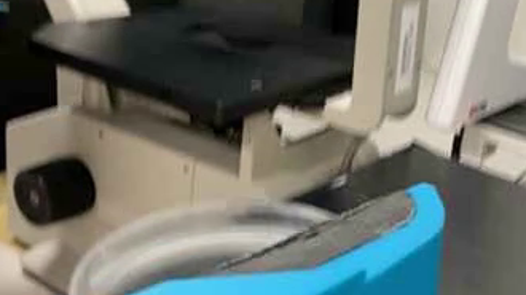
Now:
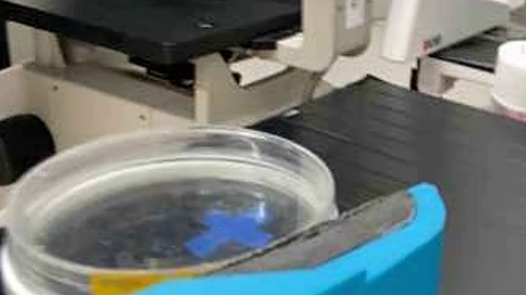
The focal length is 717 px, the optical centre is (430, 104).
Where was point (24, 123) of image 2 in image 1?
[68, 167]
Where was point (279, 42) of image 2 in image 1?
[328, 102]
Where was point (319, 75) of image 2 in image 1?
[363, 138]
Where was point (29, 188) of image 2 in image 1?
[92, 264]
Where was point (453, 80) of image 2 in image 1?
[495, 146]
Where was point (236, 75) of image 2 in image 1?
[278, 129]
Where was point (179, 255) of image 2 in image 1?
out of view
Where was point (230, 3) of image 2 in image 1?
[279, 60]
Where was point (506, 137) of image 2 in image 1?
out of view
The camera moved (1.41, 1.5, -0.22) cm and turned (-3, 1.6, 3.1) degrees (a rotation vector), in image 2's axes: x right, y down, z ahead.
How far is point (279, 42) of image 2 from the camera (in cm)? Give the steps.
Same point in image 1: (328, 102)
Lens distortion: small
Without the rotation = (328, 102) rotated by (3, -1.6, -3.1) degrees = (306, 70)
Disparity in y = 70 − 42 = 28 px
Pixels from centre = 70 − 104 = -34 px
Depth = (focal length × move down − pixels from centre × move ahead) ÷ disparity = (717 × 1.5 − (-34) × (-0.22)) ÷ 28 = (1075.5 − 7.48) ÷ 28 = 1068.02 ÷ 28 = 38.1 cm
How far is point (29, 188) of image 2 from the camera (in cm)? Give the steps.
Same point in image 1: (92, 264)
Lens distortion: small
Without the rotation = (92, 264) rotated by (3, -1.6, -3.1) degrees = (79, 245)
Disparity in y = 245 − 188 = 57 px
Pixels from centre = 245 − 104 = 141 px
Depth = (focal length × move down − pixels from centre × move ahead) ÷ disparity = (717 × 1.5 − 141 × (-0.22)) ÷ 57 = (1075.5 − (-31.02)) ÷ 57 = 1106.52 ÷ 57 = 19.4 cm
